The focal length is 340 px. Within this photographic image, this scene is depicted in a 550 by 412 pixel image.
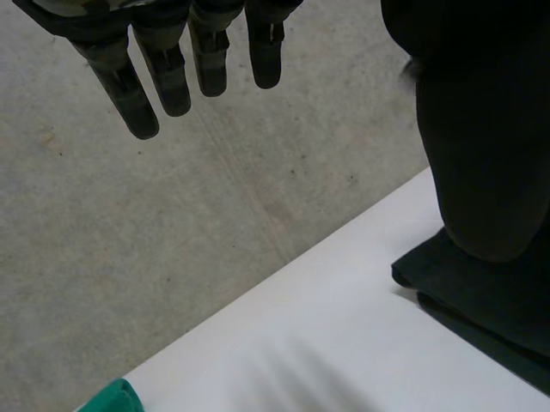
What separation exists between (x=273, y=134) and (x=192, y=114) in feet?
0.52

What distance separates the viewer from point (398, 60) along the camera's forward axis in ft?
2.52

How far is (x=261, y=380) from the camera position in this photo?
1.132ft

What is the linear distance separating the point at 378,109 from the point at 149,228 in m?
0.54

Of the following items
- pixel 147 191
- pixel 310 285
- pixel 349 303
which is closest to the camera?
pixel 349 303

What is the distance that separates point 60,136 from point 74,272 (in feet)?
0.74

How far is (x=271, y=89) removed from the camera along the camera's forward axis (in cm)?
67.2

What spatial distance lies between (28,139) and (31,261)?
0.20 m

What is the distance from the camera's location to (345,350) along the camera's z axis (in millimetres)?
320

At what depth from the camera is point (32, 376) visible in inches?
21.03

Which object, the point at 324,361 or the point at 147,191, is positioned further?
the point at 147,191

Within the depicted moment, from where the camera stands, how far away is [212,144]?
0.63 meters

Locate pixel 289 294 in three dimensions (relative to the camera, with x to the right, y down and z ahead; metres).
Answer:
(0.020, 0.132, 0.516)

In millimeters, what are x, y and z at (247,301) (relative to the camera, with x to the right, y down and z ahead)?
(-51, 164, 594)

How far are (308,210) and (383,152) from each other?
0.740 feet

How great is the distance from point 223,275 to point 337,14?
1.966 ft

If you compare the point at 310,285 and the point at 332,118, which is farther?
the point at 332,118

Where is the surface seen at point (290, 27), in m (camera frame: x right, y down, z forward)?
(0.029, -0.373, 0.686)

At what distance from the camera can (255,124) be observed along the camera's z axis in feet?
2.16

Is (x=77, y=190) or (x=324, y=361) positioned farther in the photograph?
(x=77, y=190)

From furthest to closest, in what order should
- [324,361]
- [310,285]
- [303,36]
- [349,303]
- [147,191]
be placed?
[303,36] > [147,191] > [310,285] > [349,303] > [324,361]

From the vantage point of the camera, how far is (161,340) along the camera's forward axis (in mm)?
596

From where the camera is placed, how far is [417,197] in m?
0.62
